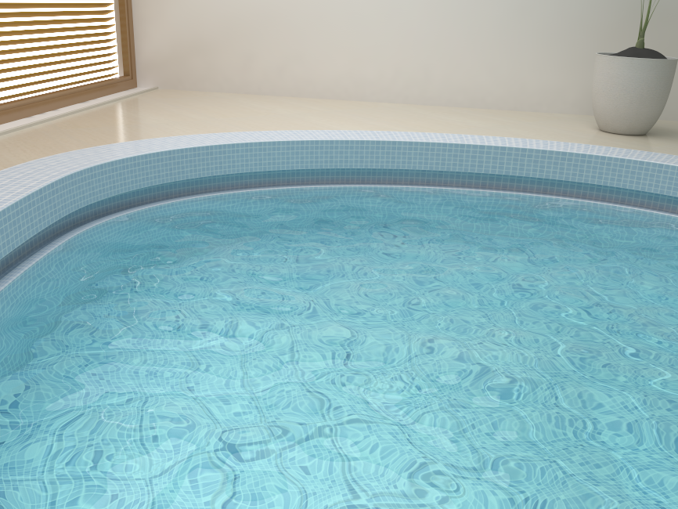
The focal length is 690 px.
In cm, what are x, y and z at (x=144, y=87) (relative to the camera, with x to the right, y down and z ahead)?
(-208, -179, 750)

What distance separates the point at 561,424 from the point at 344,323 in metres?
0.98

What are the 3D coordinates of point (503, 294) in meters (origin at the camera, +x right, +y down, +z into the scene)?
(0.76, 0.18, 3.19)

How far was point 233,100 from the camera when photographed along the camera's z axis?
688cm

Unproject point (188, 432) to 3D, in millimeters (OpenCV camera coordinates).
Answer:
(-453, 536, 2094)

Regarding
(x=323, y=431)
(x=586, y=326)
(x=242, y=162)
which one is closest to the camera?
(x=323, y=431)

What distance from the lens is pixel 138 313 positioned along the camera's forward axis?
112 inches

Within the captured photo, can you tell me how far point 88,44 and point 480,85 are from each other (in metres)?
3.93

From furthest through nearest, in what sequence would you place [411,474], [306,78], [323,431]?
[306,78], [323,431], [411,474]

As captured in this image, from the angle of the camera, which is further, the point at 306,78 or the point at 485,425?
the point at 306,78

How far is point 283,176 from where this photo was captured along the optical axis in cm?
488

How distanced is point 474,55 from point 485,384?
5179 mm

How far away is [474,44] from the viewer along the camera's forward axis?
688 centimetres

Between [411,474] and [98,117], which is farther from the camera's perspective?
[98,117]

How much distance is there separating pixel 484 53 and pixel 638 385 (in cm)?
510

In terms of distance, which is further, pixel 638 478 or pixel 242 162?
pixel 242 162

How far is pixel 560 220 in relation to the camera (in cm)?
434

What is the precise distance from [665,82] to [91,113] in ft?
15.6

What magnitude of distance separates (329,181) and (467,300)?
6.93ft

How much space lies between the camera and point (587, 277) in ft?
11.2

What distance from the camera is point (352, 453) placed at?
202cm

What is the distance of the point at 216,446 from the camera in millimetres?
2034

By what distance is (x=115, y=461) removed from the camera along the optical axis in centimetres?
195
